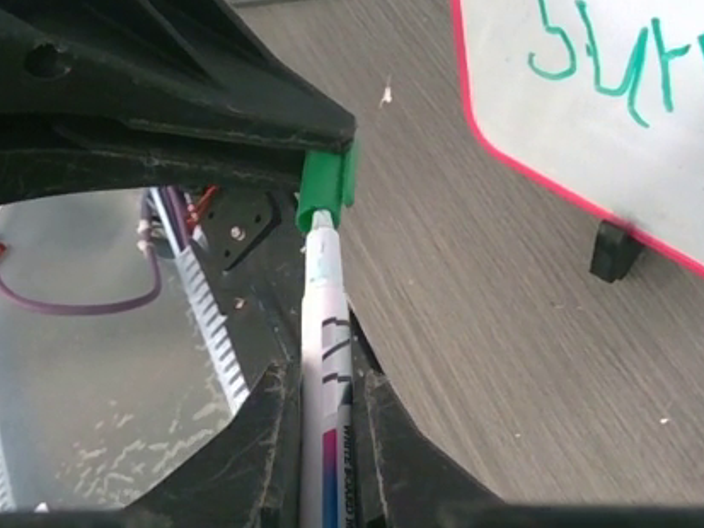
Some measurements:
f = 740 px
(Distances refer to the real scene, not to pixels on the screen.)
distance the spot at pixel 585,53 to the spot at pixel 392,450:
26 centimeters
the spot at pixel 662,375 to the spot at pixel 292,174 dist:
24 centimeters
deeper object, the spot at pixel 662,375 vs the spot at pixel 292,174:
the spot at pixel 662,375
distance camera to the spot at pixel 392,450:
10 centimeters
